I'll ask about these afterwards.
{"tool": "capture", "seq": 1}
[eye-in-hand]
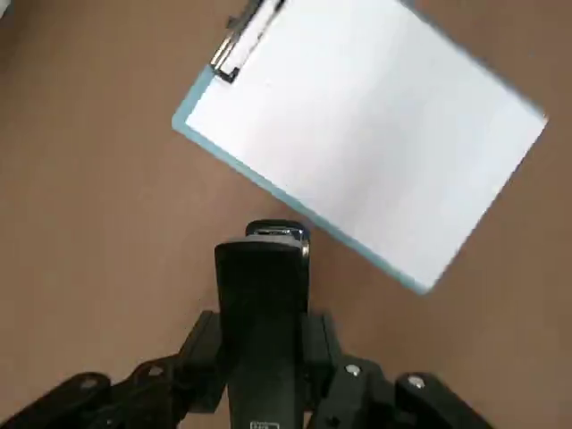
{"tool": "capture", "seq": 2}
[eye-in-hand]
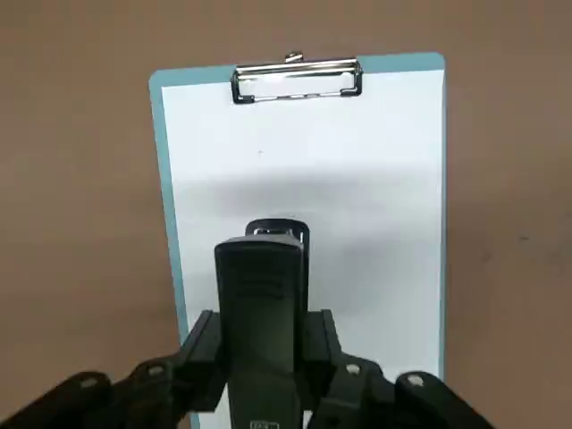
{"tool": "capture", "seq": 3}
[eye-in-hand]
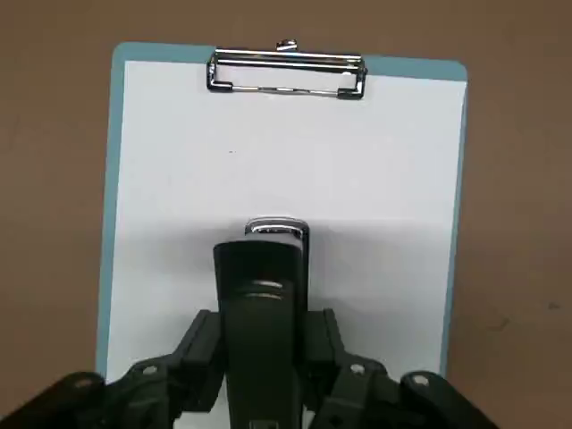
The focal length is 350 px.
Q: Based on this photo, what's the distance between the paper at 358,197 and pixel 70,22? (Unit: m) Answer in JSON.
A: {"estimate_m": 0.212}
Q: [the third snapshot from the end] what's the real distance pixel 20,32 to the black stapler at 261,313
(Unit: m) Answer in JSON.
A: {"estimate_m": 0.352}
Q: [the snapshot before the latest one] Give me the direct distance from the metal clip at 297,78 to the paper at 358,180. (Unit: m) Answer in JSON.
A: {"estimate_m": 0.089}
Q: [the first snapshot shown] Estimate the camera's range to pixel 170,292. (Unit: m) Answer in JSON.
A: {"estimate_m": 0.338}
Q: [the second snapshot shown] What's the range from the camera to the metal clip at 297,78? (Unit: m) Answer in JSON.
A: {"estimate_m": 0.255}
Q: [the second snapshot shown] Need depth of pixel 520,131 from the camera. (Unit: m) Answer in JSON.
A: {"estimate_m": 0.265}
